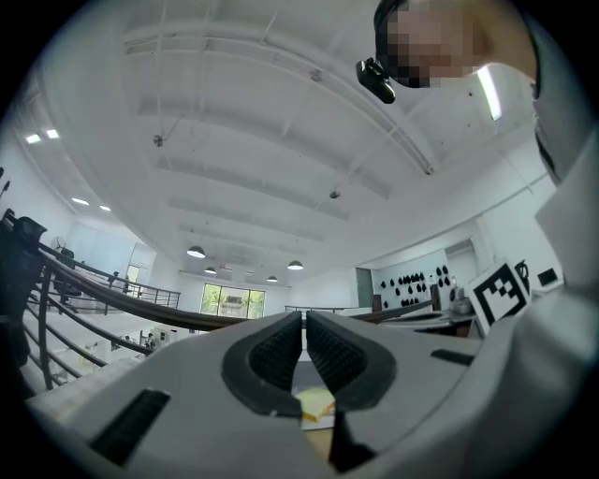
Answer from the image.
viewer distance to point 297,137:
226 cm
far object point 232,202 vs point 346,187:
point 232,202
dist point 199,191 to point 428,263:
722 cm
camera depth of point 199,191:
337 cm
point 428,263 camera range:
359 cm
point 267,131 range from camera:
212 cm
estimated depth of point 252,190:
348 cm
